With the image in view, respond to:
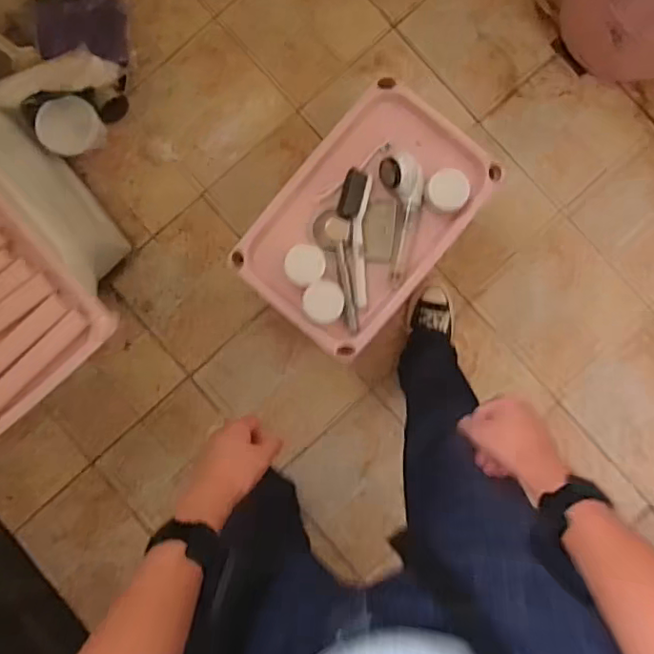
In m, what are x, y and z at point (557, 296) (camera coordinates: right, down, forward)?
(0.516, -0.086, 1.293)

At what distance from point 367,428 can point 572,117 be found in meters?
0.859

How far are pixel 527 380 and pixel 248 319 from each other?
0.638m

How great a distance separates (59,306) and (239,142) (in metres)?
0.601

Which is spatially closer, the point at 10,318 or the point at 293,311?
the point at 10,318

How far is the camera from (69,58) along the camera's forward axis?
0.955 m

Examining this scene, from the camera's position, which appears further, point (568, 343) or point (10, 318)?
point (568, 343)

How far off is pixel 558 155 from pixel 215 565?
1177mm

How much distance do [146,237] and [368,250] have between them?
565 millimetres

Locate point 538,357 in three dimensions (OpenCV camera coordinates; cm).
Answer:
(46.8, 5.0, 130.5)

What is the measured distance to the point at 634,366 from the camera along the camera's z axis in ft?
4.343

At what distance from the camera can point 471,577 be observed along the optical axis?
573 millimetres

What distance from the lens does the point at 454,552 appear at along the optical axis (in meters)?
0.613

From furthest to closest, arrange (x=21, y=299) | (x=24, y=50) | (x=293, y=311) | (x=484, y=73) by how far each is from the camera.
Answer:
1. (x=484, y=73)
2. (x=24, y=50)
3. (x=293, y=311)
4. (x=21, y=299)

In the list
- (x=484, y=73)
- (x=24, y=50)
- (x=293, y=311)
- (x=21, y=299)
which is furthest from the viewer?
(x=484, y=73)

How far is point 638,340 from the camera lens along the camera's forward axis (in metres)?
1.319

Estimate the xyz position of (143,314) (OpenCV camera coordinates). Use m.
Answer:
(-0.430, -0.041, 1.260)

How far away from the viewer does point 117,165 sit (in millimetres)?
1197

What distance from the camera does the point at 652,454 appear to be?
1.336m

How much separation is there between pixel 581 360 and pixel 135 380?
3.331 feet

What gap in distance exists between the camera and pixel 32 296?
0.803 meters

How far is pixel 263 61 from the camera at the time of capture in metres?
1.191
